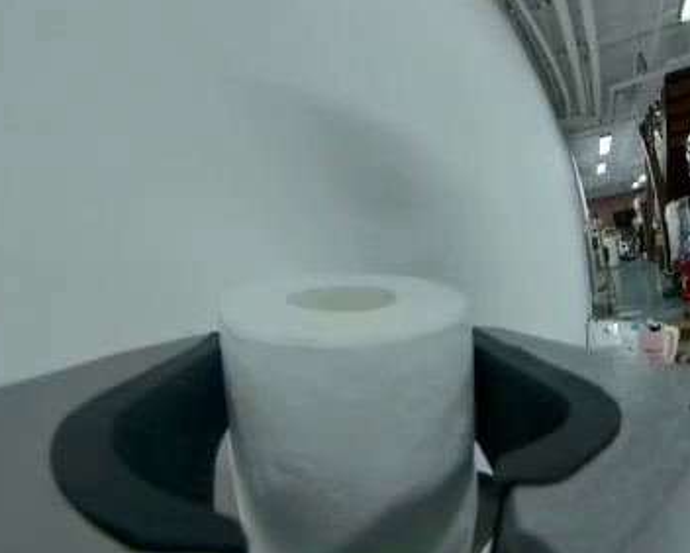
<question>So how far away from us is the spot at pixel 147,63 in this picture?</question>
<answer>103 millimeters.</answer>
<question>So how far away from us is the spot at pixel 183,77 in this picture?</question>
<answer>116 millimeters.</answer>
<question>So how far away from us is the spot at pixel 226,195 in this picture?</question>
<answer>139 millimeters.</answer>
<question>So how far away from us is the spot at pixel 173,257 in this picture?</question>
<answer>122 millimeters.</answer>
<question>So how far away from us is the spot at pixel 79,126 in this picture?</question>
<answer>88 millimeters.</answer>
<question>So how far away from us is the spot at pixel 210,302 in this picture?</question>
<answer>135 millimeters.</answer>
